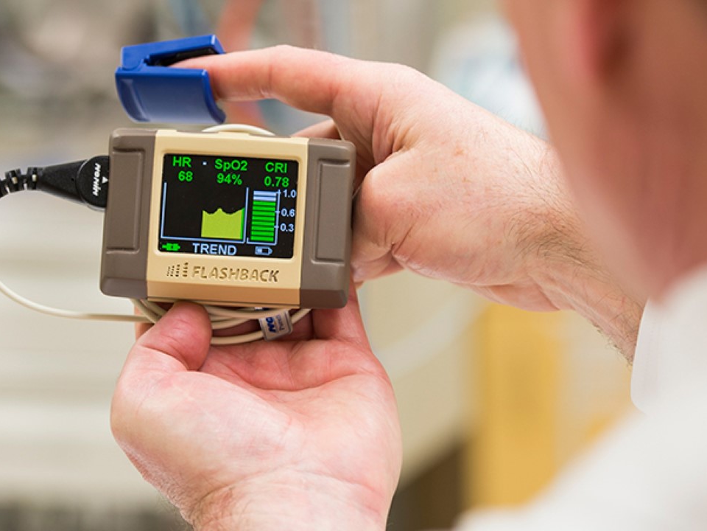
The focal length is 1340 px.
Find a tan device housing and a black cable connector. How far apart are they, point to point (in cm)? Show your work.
Tan device housing: at (227, 273), depth ~ 45.3 cm
Black cable connector: at (52, 184), depth ~ 46.5 cm
Gap in the image plane ~ 6.9 cm
Depth gap = 46.5 - 45.3 = 1.2 cm
Distance = sqrt(gap in the image plane**2 + depth gap**2) = sqrt(6.9**2 + 1.2**2) = 7.0 cm
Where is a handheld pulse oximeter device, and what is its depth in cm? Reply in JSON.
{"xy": [202, 206], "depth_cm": 45.6}
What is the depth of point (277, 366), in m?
0.476
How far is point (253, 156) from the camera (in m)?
0.455
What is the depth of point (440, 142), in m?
0.480
